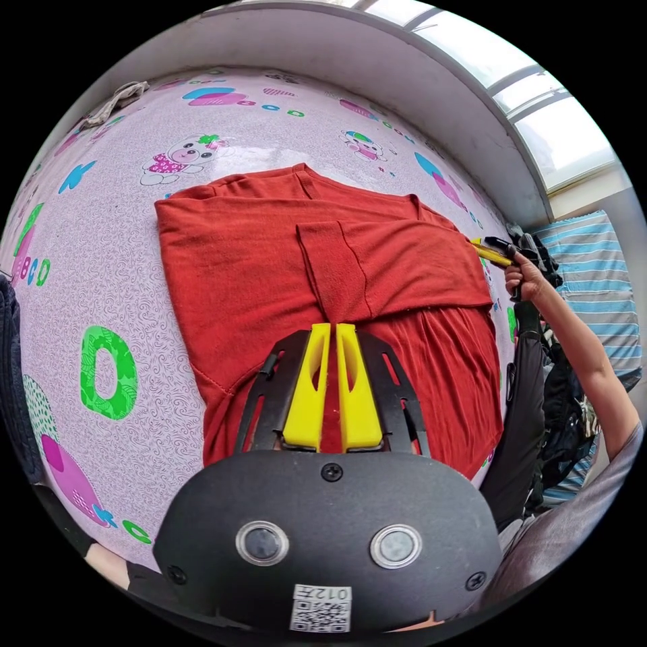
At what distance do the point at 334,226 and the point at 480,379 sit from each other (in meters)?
0.39

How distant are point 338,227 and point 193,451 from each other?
27.7cm

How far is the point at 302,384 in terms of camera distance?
82 millimetres

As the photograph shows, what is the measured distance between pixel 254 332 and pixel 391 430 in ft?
0.43

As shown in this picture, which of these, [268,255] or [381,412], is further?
[268,255]

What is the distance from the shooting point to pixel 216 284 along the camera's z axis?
147 mm

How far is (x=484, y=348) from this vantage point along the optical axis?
0.33 meters

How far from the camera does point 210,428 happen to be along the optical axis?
128 mm

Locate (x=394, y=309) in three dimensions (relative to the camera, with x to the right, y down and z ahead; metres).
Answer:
(0.079, -0.022, 0.215)

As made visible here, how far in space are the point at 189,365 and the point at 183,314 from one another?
43 mm

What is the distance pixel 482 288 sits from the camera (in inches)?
13.83

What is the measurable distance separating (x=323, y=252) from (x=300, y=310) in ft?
0.23

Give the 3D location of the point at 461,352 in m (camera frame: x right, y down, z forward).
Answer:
(0.229, 0.041, 0.274)

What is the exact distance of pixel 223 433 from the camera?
132 mm

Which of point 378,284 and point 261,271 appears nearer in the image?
point 261,271

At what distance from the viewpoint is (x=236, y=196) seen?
169mm

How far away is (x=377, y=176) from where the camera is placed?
0.29m

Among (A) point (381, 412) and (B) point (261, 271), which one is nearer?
(A) point (381, 412)

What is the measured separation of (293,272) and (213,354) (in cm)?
10.4

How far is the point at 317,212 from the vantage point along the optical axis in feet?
0.66

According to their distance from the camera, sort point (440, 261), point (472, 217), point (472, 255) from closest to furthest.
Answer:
1. point (440, 261)
2. point (472, 255)
3. point (472, 217)

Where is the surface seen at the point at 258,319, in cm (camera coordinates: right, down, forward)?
(-6.0, -0.7, 15.9)

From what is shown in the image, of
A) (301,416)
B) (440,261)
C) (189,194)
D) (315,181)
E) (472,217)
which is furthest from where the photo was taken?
(472,217)
